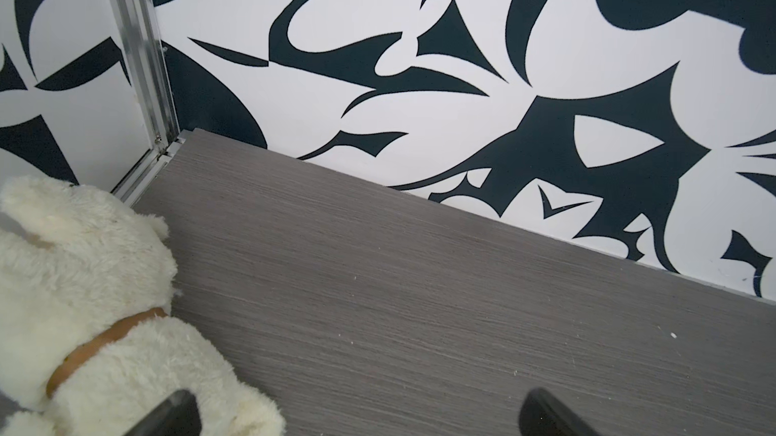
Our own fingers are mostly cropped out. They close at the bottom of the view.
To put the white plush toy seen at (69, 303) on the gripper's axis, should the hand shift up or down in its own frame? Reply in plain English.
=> Move the gripper down.
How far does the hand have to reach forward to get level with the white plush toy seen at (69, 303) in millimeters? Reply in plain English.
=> 116 millimeters or so.
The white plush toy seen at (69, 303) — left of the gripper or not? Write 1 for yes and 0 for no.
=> 1
